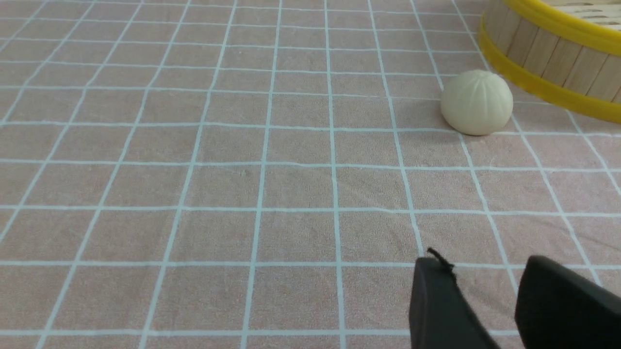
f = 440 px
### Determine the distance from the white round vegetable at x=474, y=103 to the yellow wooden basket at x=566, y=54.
3.7 inches

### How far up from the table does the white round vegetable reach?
1.6 inches

